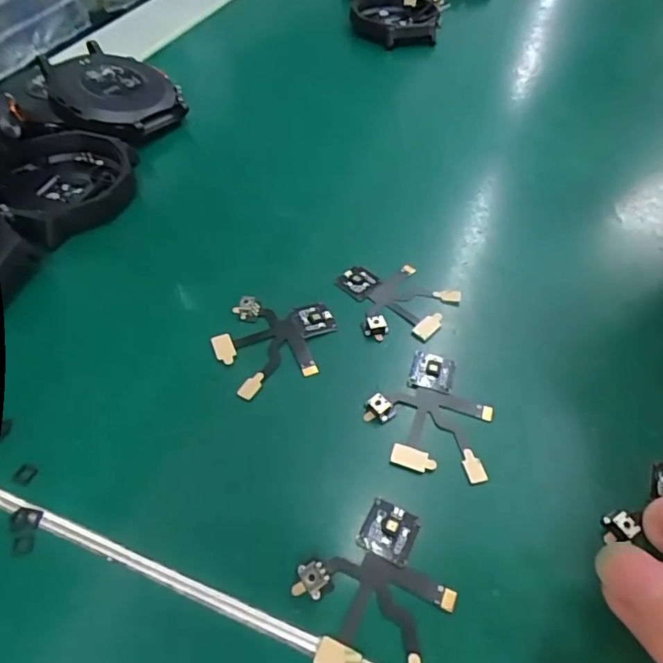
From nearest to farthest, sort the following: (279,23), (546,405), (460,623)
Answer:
(460,623)
(546,405)
(279,23)

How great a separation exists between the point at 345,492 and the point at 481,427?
4.0 cm

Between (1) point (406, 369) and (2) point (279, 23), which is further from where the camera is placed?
(2) point (279, 23)

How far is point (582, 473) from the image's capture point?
12.5cm

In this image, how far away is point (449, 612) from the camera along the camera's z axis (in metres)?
0.104

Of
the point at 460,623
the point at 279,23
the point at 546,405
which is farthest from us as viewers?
the point at 279,23

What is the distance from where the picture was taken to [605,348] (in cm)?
15.1

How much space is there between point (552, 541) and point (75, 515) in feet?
0.355

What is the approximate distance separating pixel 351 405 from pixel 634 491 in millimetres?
72

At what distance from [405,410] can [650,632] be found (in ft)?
0.220

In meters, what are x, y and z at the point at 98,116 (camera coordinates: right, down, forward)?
(-0.091, -0.084, 0.196)

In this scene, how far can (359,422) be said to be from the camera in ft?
0.430

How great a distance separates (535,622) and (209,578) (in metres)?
0.068

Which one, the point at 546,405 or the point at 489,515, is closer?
the point at 489,515

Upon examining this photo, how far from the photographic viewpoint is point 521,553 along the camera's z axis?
0.112m

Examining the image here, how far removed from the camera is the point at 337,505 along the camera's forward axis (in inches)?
4.62

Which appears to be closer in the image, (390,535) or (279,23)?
(390,535)

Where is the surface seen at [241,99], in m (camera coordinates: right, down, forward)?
(-0.086, -0.223, 0.484)

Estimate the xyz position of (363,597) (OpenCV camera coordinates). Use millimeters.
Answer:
(7, 56, 105)

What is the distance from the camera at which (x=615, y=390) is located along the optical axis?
0.462 feet

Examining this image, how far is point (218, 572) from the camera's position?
107 mm

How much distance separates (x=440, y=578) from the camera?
0.108 metres
